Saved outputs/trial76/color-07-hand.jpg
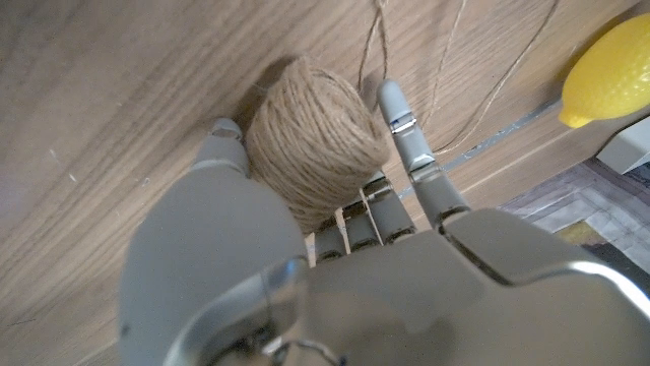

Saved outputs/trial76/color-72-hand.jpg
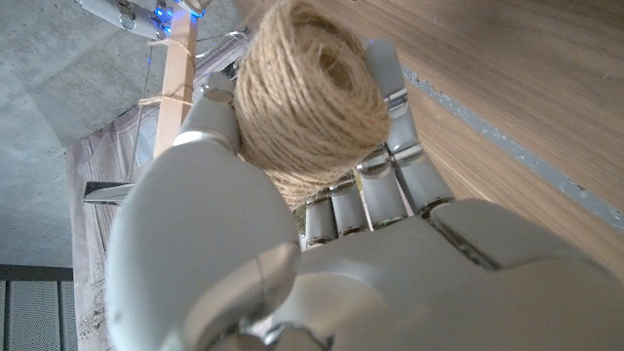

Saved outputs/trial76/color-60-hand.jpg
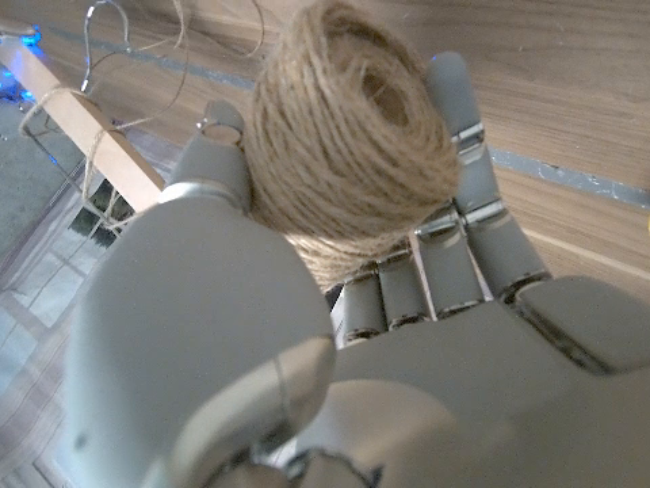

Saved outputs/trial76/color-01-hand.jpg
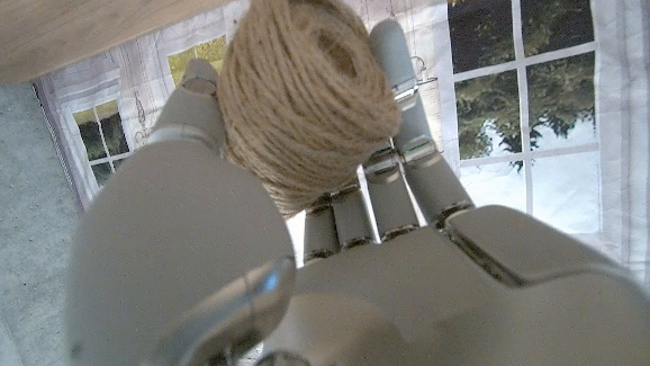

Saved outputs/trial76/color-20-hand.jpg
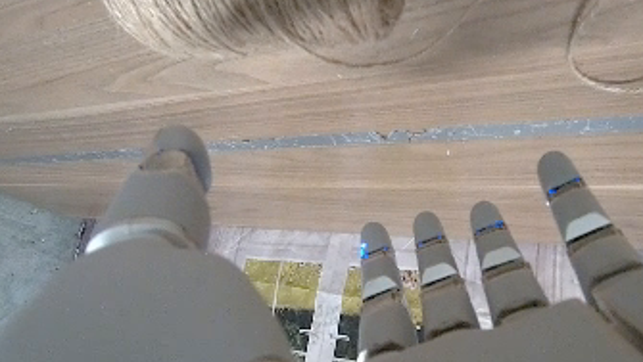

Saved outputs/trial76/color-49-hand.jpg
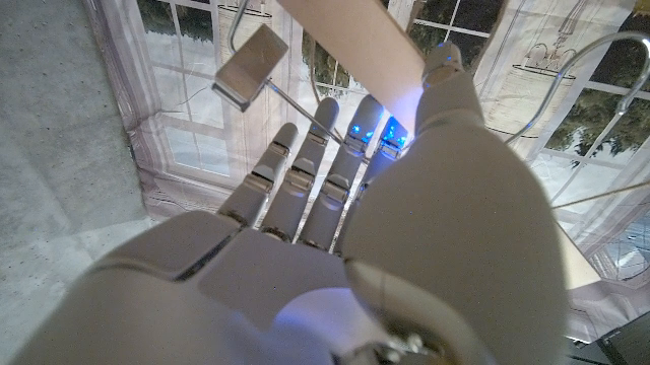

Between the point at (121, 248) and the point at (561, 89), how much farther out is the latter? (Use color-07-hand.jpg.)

38mm

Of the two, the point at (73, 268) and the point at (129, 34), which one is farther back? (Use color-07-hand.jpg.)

the point at (73, 268)

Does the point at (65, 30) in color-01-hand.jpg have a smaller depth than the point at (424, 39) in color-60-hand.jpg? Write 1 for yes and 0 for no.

0

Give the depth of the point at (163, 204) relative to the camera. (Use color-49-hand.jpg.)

780mm

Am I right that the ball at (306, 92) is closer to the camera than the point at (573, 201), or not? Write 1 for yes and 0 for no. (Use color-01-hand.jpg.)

1

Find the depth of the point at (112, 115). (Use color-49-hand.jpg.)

640mm

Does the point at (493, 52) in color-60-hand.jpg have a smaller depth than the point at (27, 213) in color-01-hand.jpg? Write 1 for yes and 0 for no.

1

